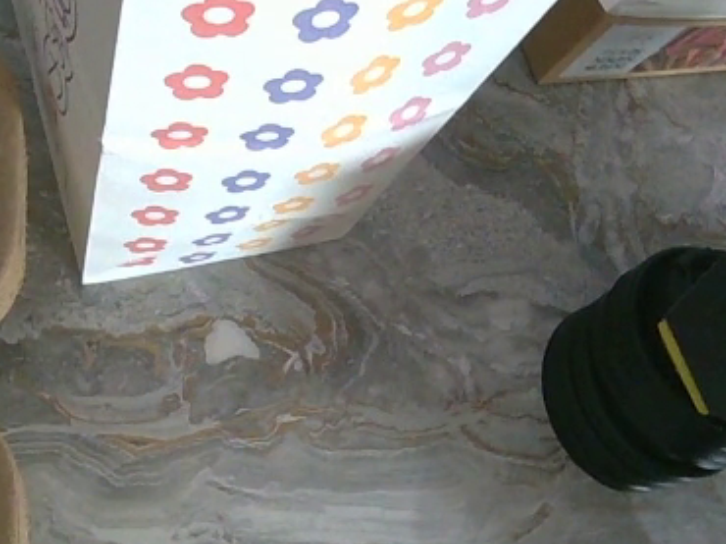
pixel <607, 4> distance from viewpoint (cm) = 37.2
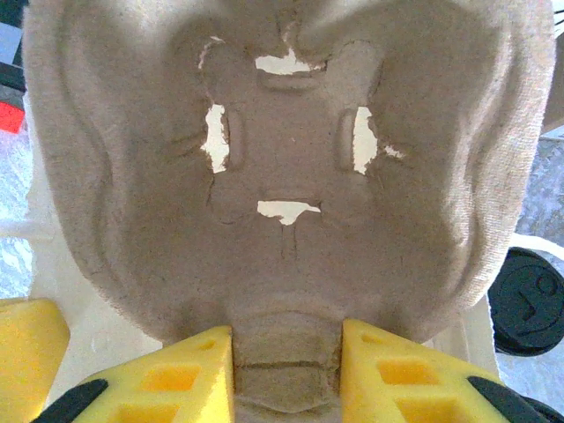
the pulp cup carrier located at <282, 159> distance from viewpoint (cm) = 11.0
